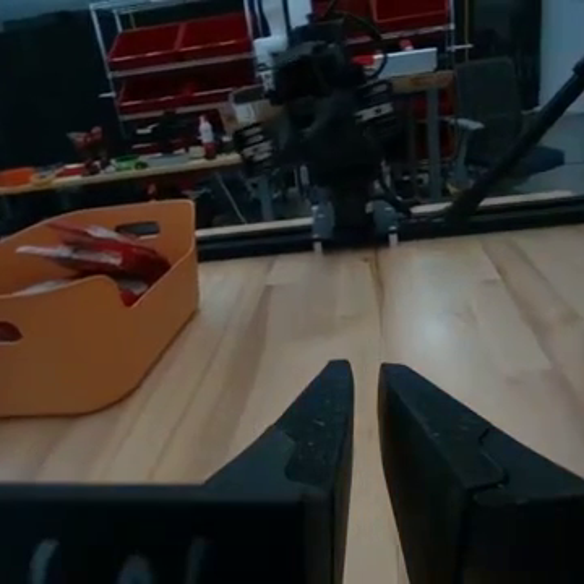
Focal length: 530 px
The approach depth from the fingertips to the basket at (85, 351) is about 286mm.
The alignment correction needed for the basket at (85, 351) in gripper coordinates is 205mm left and 131mm down.
